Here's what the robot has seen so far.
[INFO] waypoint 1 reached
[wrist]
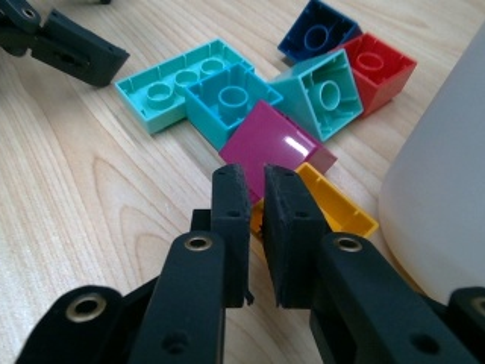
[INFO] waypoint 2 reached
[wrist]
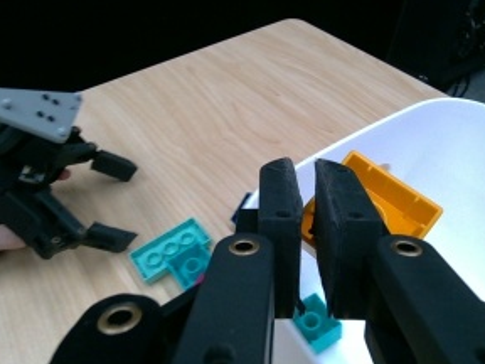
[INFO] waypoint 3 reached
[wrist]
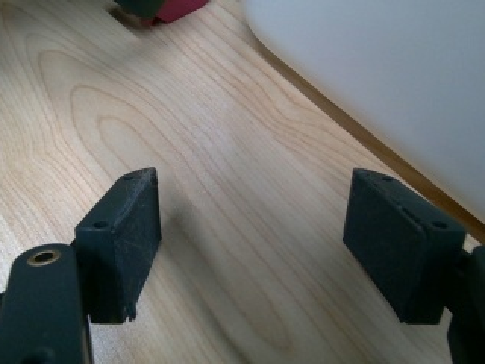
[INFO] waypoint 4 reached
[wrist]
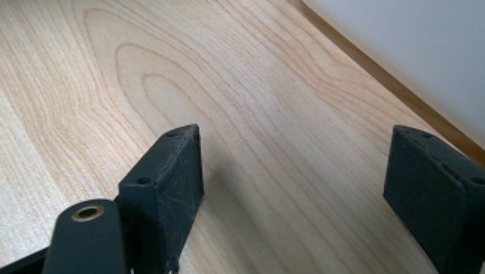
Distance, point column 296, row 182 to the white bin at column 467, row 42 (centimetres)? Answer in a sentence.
Measured point to point, point column 296, row 182 and the white bin at column 467, row 42 are 6.4cm apart.
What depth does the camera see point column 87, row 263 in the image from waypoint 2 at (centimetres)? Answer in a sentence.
Point column 87, row 263 in the image from waypoint 2 sits 33.0cm from the camera.
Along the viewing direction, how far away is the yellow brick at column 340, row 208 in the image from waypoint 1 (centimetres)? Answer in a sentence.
The z-distance from the camera to the yellow brick at column 340, row 208 in the image from waypoint 1 is 10.0cm.
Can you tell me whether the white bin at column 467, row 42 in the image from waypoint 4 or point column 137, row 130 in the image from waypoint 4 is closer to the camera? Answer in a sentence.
Comparing how far the white bin at column 467, row 42 in the image from waypoint 4 and point column 137, row 130 in the image from waypoint 4 are from the camera, the nearer is the white bin at column 467, row 42 in the image from waypoint 4.
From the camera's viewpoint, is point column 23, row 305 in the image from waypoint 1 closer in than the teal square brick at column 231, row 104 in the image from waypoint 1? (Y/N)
Y.
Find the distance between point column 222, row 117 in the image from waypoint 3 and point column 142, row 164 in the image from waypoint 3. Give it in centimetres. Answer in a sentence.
The straight-line distance between point column 222, row 117 in the image from waypoint 3 and point column 142, row 164 in the image from waypoint 3 is 3.6cm.
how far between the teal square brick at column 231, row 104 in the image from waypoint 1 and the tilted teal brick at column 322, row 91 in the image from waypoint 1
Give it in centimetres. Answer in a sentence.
The vector from the teal square brick at column 231, row 104 in the image from waypoint 1 to the tilted teal brick at column 322, row 91 in the image from waypoint 1 has a length of 4.3cm.
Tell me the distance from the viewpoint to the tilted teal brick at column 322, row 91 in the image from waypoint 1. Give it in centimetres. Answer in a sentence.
The camera sees the tilted teal brick at column 322, row 91 in the image from waypoint 1 at a depth of 15.6cm.
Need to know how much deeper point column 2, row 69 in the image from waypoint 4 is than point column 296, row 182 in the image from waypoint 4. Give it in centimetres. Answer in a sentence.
Behind point column 296, row 182 in the image from waypoint 4, at a greater camera distance, sits point column 2, row 69 in the image from waypoint 4, by 3.2cm.
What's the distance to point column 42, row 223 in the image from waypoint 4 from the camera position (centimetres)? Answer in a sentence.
The depth at point column 42, row 223 in the image from waypoint 4 is 10.5cm.
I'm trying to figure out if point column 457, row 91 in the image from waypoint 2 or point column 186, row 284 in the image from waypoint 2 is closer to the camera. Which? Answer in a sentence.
Between point column 457, row 91 in the image from waypoint 2 and point column 186, row 284 in the image from waypoint 2, the one that comes first in depth is point column 186, row 284 in the image from waypoint 2.
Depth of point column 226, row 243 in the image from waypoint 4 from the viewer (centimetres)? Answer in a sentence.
The z-distance from the camera to point column 226, row 243 in the image from waypoint 4 is 9.8cm.
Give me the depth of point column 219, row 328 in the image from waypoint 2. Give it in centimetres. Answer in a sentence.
The distance between the camera and point column 219, row 328 in the image from waypoint 2 comes out to 5.2cm.
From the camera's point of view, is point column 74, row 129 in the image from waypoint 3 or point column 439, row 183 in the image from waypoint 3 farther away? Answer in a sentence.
Looking at point column 439, row 183 in the image from waypoint 3 and point column 74, row 129 in the image from waypoint 3, the one further back is point column 74, row 129 in the image from waypoint 3.
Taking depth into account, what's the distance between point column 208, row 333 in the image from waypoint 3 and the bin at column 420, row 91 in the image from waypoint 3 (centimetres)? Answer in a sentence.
In the real scene, point column 208, row 333 in the image from waypoint 3 and the bin at column 420, row 91 in the image from waypoint 3 are separated by 8.9cm, point to point.
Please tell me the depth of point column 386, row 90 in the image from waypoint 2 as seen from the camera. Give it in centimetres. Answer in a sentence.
Point column 386, row 90 in the image from waypoint 2 lies at roughly 48.0cm from the camera.
